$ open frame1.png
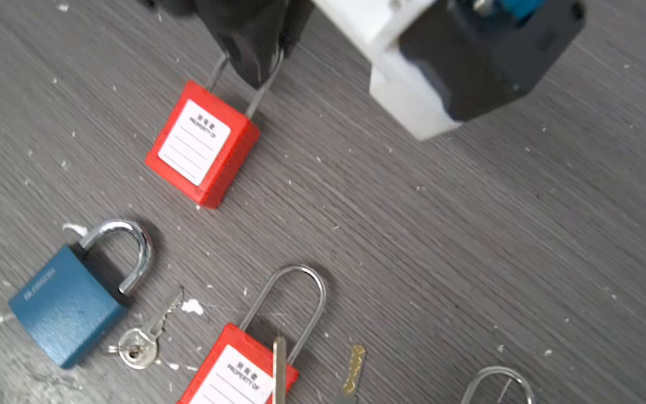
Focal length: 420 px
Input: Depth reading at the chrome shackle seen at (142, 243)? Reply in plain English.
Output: Estimated at 8.1 inches.
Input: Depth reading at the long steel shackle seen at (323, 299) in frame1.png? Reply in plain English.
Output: I'd say 7.8 inches.
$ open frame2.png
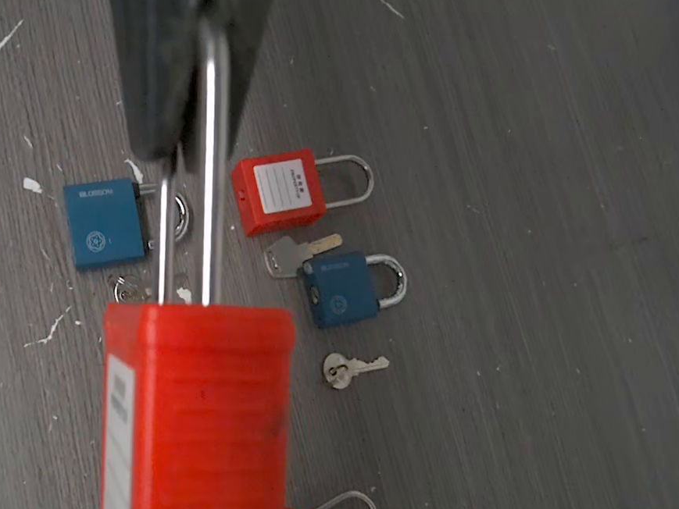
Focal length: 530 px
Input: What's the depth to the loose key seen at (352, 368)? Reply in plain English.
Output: Maybe 13.0 inches.
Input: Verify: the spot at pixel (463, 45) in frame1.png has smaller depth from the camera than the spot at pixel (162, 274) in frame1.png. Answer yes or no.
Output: yes
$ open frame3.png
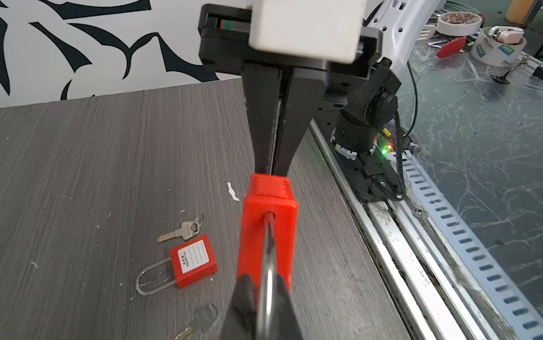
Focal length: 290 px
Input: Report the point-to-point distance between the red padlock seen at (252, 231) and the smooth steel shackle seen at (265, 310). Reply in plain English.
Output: approx 1.4 inches
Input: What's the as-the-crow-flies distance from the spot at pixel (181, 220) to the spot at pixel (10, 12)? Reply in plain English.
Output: It comes to 19.2 inches.
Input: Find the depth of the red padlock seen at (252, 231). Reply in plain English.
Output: About 4.3 inches from the camera.
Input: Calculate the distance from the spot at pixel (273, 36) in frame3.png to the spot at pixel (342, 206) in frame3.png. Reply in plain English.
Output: Somewhere around 13.9 inches.
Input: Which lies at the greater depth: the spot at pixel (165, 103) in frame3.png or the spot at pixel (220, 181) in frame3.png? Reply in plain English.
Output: The farther one is the spot at pixel (165, 103) in frame3.png.
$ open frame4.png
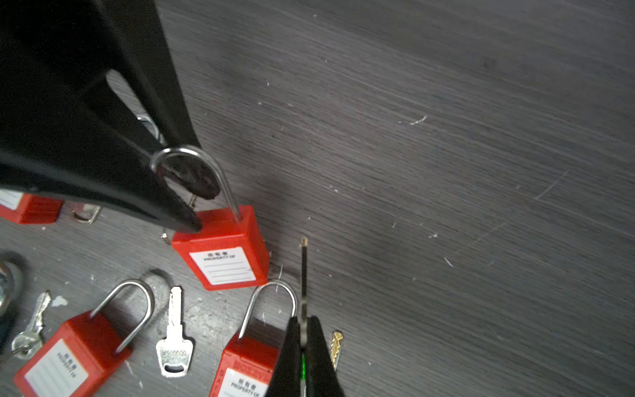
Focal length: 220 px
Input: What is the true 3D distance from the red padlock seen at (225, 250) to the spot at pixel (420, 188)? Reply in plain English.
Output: About 5.0 inches, straight-line.
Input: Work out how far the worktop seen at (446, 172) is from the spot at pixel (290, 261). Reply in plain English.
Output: About 4.7 inches apart.
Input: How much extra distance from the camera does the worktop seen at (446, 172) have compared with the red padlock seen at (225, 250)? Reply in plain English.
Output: The worktop seen at (446, 172) is farther by 1.5 inches.
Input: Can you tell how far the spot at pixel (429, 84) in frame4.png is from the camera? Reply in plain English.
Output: I'd say 6.1 inches.
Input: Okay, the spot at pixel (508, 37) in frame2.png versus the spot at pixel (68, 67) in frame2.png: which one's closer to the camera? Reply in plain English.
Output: The spot at pixel (68, 67) in frame2.png is closer.
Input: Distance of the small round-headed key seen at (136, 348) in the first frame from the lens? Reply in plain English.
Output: Around 7.6 inches.
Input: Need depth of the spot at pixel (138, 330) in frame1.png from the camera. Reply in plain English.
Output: Approximately 7.7 inches.
